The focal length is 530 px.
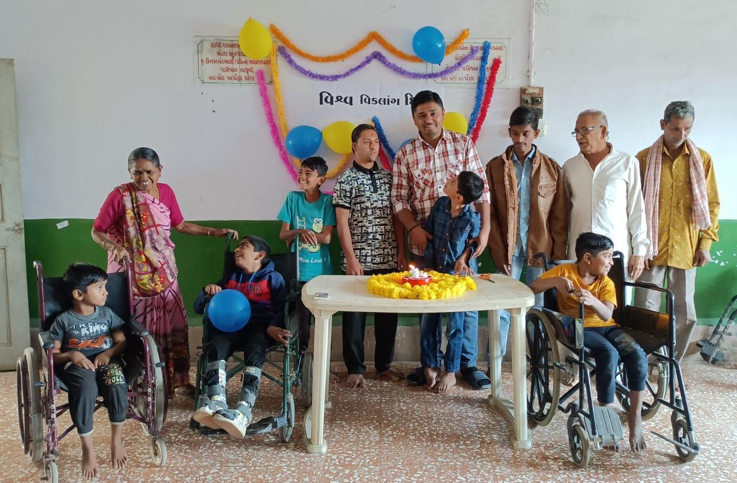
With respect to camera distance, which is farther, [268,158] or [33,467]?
[268,158]

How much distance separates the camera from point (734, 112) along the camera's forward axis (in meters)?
3.74

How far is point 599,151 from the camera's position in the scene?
3205 millimetres

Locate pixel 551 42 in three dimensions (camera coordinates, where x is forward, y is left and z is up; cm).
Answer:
(364, -127, 138)

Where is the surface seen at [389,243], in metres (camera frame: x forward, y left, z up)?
(3.31, -0.13, -0.01)

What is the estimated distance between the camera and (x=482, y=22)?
361 cm

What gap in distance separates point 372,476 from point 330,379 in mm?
1190

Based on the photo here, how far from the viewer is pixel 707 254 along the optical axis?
3375 millimetres

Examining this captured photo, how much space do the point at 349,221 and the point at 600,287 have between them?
1494 millimetres

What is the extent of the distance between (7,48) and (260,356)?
278cm

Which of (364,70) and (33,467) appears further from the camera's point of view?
(364,70)

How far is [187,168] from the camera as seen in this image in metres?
3.62

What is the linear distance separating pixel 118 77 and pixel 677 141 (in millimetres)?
3644

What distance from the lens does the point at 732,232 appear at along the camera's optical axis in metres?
3.81

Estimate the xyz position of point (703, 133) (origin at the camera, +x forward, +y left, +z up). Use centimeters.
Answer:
(375, -239, 77)

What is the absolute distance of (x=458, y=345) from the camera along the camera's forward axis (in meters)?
3.16

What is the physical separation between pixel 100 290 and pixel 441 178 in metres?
1.97

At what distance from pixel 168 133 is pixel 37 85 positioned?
913mm

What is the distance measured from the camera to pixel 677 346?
3498 mm

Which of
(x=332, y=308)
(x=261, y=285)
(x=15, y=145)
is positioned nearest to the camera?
(x=332, y=308)

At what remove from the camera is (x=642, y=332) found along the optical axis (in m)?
2.67

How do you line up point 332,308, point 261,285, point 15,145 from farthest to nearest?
point 15,145, point 261,285, point 332,308

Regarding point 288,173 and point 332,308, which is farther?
point 288,173
